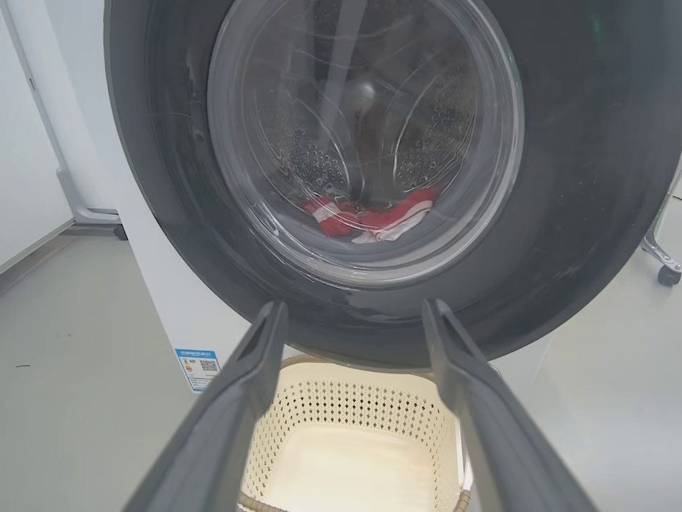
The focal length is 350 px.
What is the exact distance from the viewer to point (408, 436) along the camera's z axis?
0.482m

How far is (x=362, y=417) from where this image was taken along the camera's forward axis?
499 millimetres

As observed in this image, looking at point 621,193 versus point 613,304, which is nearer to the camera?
point 621,193

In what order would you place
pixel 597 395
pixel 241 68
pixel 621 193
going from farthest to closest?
pixel 597 395 → pixel 241 68 → pixel 621 193

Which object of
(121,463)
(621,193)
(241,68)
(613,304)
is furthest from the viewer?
(613,304)

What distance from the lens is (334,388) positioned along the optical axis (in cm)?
49.5

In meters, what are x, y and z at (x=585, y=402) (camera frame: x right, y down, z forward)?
(0.477, 0.285, 0.642)

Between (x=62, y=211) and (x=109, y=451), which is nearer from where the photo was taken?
(x=109, y=451)

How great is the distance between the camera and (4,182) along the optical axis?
0.797 meters

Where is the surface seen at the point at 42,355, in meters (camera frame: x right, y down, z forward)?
(-0.497, 0.166, 0.566)

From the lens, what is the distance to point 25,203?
855mm

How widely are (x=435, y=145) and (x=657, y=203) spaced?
0.662 feet

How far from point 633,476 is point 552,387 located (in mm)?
184

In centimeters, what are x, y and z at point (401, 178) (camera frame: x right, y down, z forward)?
(6.8, -8.6, 39.2)

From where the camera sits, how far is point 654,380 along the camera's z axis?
0.712 m

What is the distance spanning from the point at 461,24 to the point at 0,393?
75.9cm

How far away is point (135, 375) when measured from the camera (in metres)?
0.564

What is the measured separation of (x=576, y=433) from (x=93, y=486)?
751 millimetres

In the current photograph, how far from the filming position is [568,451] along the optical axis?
547 millimetres

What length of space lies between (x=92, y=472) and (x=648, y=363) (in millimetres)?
1086

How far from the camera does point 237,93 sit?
331 mm

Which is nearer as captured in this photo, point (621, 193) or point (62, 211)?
point (621, 193)

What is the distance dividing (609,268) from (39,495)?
65.7cm
